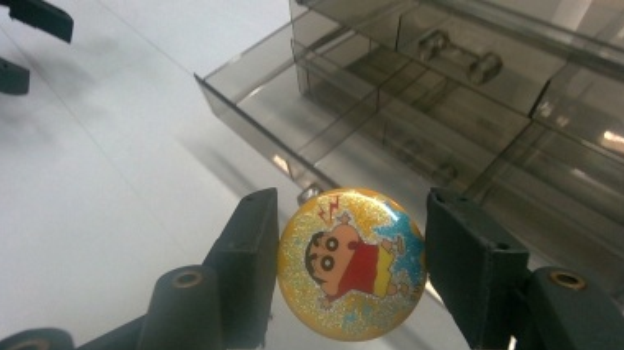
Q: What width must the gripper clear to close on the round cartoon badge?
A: 3.6 centimeters
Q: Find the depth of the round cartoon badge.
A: 8.6 centimeters
